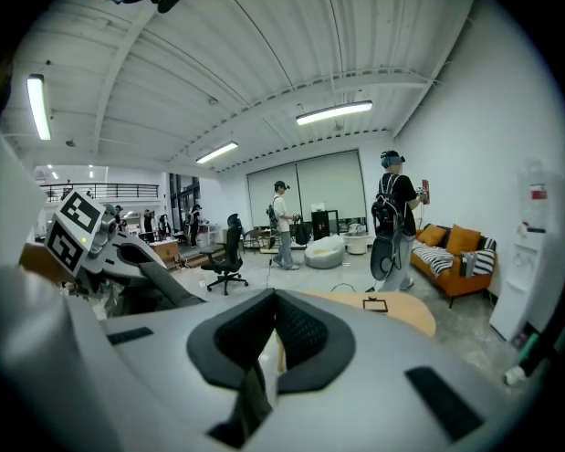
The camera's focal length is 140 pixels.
Prompt: From where this photo was taken, how far away is pixel [362, 142]? Measure in metres.
Response: 2.72

Prompt: Which of pixel [194, 198] and pixel [266, 144] is at the greater distance from the camera?
Response: pixel [194, 198]

Prompt: camera to pixel [243, 276] distance pls
Measure in metres.
Response: 2.30

Prompt: Tell me the depth offset from pixel [308, 284] to pixel [318, 127]. Measure in metres.
Response: 0.59

Prompt: What's the camera's distance to pixel [307, 99]? Measure in metres.
Response: 1.40

Prompt: Tell me how far it is between pixel [318, 127] and pixel [308, 284]. Measure in metres.
Response: 2.94

